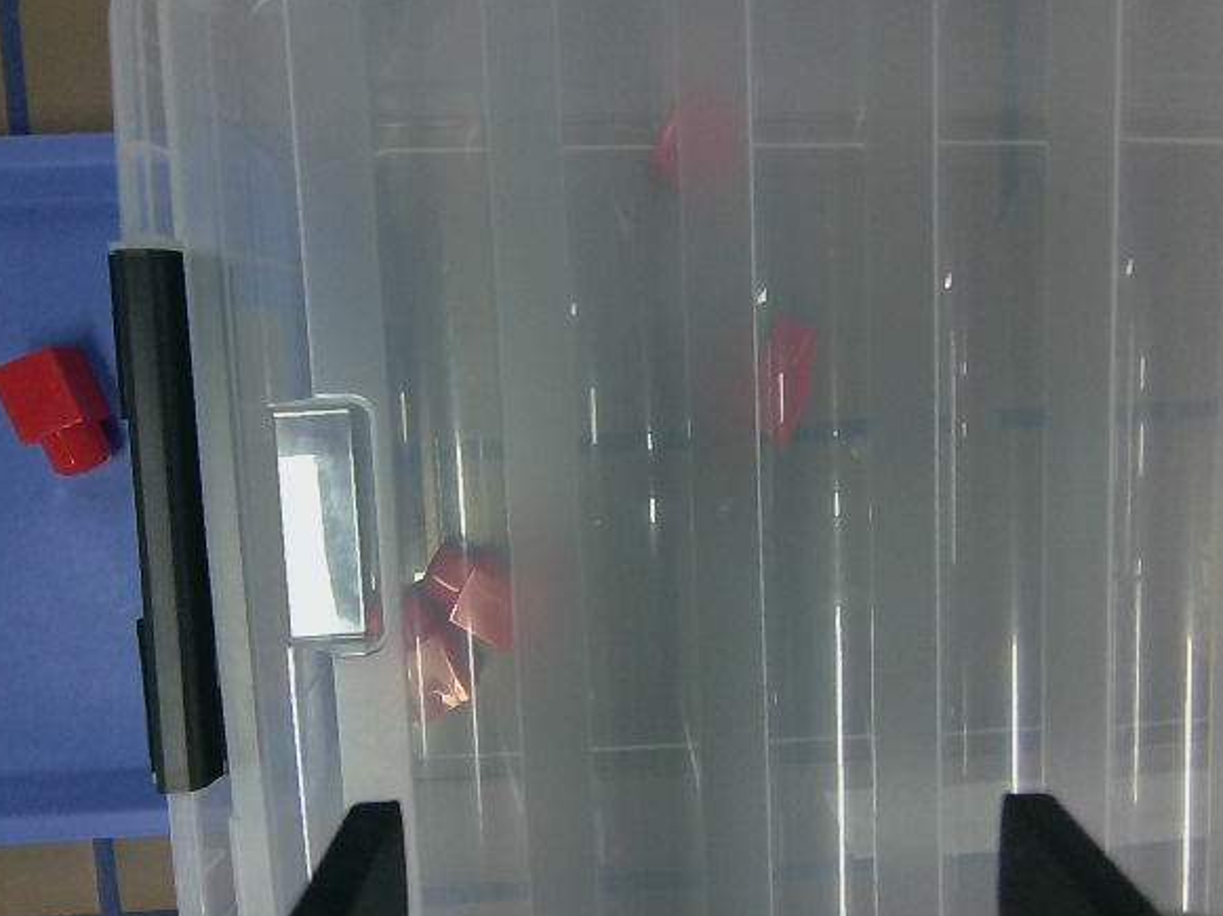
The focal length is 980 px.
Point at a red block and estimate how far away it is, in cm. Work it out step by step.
Pixel: (51, 394)
Edge pixels: (31, 355), (87, 471)
Size in pixels = √((87 - 31)² + (471 - 355)²) = 129 px
Physical size ≈ 5.8 cm
Distance = focal length · physical size / size in pixels = 980 · 5.8 / 129 = 44.1 cm
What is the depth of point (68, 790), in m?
0.484
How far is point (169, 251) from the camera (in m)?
0.298
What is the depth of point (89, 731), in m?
0.490
